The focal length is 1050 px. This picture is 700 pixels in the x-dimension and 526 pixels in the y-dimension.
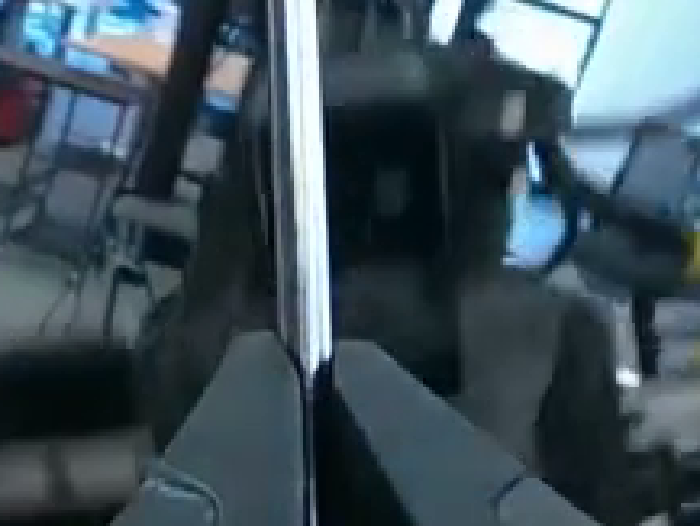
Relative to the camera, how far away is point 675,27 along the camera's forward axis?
457.5cm

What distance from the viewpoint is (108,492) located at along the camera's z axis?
8.85 inches

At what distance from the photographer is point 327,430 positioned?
0.297ft

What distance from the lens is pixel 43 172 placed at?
4.05 m

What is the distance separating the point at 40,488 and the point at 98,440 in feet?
0.05

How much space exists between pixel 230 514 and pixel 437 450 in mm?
18

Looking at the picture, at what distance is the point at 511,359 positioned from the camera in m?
0.21

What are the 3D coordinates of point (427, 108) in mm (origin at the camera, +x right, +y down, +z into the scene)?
(17, -35, 238)

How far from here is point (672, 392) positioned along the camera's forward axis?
0.23m

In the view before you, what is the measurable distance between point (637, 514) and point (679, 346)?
36 millimetres

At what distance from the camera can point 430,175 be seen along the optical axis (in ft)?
0.79

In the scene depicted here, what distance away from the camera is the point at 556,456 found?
0.20m

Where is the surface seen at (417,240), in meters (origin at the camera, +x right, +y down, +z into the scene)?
(0.015, -0.005, 0.244)

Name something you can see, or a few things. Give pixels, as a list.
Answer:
- slim silver open-end wrench [285, 79]
